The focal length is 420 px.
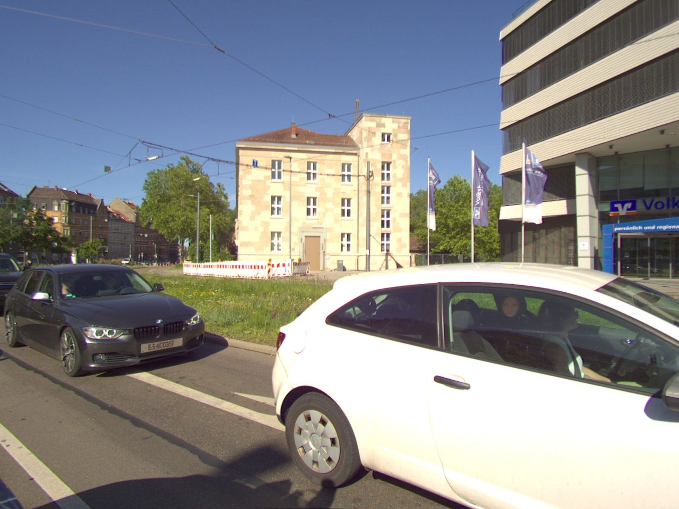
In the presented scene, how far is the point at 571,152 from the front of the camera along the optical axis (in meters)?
29.3

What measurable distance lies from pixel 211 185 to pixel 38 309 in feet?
211

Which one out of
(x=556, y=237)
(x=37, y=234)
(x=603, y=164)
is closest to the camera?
(x=603, y=164)

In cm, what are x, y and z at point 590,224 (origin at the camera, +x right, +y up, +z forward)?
(1667, 193, 2951)

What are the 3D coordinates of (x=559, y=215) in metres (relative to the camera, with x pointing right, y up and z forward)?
(16.48, 2.87, 33.20)

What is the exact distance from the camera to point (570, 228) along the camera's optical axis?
33.0 m

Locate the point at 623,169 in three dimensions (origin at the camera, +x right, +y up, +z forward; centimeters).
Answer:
(1913, 563, 3016)

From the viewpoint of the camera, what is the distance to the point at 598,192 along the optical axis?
3056 centimetres

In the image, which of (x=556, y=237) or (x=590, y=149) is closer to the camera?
(x=590, y=149)

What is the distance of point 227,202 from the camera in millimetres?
67606

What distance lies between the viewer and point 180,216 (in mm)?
60767

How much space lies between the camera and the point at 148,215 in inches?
2307

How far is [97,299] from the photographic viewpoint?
585 centimetres

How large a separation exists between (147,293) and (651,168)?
33070 millimetres

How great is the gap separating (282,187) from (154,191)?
2919 centimetres

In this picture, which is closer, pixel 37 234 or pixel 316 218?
pixel 316 218

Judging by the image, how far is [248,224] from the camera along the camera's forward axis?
4109 centimetres

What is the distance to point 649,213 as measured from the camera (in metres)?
32.2

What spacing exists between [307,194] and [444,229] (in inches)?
1229

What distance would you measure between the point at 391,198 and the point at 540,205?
866 inches

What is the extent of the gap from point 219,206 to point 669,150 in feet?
190

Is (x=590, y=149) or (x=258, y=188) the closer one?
(x=590, y=149)

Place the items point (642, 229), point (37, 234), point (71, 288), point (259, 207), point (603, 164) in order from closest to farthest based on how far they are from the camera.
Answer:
point (71, 288) < point (642, 229) < point (603, 164) < point (259, 207) < point (37, 234)
